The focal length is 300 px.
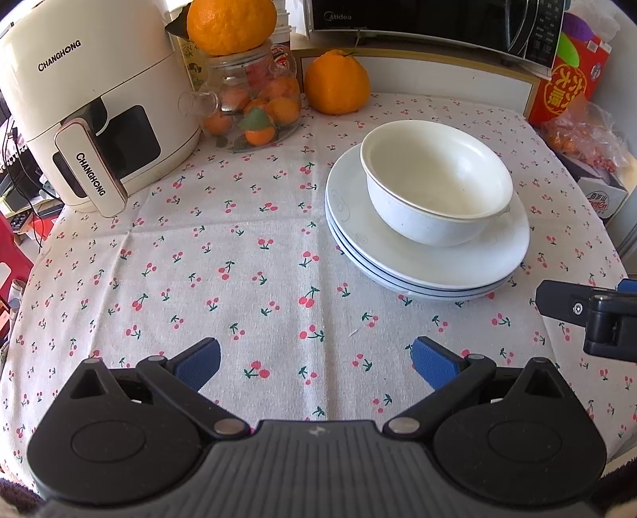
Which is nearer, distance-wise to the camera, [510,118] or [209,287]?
[209,287]

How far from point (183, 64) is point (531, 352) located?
18.80 inches

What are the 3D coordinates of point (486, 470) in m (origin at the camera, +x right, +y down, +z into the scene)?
(0.033, 0.039, 0.040)

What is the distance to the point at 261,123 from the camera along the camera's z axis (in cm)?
31.1

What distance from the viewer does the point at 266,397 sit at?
7.20 inches

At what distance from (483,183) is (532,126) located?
0.646m

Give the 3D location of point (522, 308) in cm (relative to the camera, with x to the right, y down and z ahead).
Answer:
(17.5, 3.2, 20.6)

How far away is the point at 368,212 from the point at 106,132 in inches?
11.29

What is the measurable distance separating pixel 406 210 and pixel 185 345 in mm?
184

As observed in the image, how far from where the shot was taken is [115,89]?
207 mm

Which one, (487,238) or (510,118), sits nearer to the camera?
(487,238)

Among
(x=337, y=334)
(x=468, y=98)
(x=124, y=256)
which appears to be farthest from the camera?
(x=468, y=98)

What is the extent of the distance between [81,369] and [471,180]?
269 millimetres

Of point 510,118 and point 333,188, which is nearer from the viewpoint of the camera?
point 333,188

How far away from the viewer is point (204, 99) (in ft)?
0.905

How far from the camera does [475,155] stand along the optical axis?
20.4 cm

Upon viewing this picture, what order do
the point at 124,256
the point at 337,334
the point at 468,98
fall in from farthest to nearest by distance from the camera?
the point at 468,98 > the point at 124,256 > the point at 337,334

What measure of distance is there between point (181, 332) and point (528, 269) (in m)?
0.310

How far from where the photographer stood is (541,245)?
24.2cm

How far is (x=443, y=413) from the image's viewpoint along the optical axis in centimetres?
6.3

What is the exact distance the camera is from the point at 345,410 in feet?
0.575

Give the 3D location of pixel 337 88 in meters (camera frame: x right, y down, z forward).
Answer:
(0.028, -0.241, 0.339)

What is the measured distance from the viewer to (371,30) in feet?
1.069
